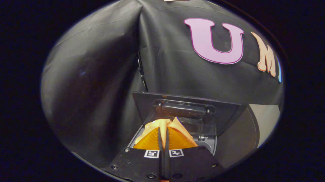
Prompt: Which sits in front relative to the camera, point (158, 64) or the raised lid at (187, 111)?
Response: the raised lid at (187, 111)

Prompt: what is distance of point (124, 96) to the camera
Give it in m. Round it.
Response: approx. 0.40 m

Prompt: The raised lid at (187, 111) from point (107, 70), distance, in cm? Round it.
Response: approx. 33 cm

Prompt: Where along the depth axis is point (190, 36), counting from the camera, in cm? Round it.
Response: approx. 29 cm

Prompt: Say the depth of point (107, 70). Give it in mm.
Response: approx. 256 mm

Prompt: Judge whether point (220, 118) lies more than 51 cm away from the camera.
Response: no

